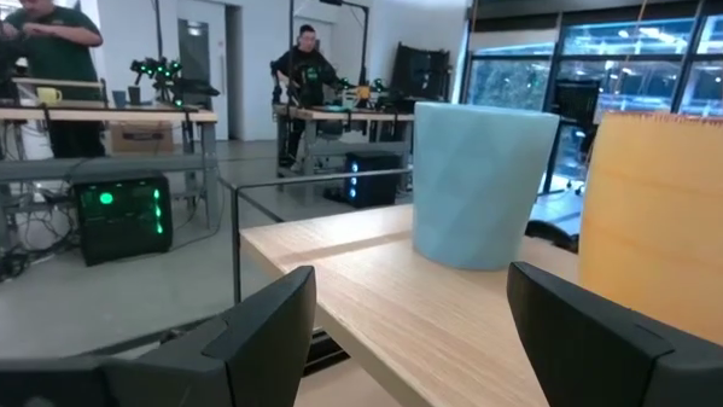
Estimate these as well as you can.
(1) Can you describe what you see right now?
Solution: My dark gripper jaws are in front of a light wooden surface holding a light blue cup-like container and a yellow-orange object, with two people at workbenches in the room behind.
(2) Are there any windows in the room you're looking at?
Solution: Yes, on the right.
(3) Camera-to-blue mug at (482, 186) range?
Solution: 0.23 m
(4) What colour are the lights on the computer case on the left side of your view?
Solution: Green
(5) Could you tell me how far apart the point at (395, 295) and the blue mug at (482, 186) really are?
Solution: 0.08 m
(6) When you look at this photo, can you tell me which of the two, the spot at pixel (145, 278) or the point at (395, 295), is positioned farther away from the camera that took it?
Solution: The spot at pixel (145, 278)
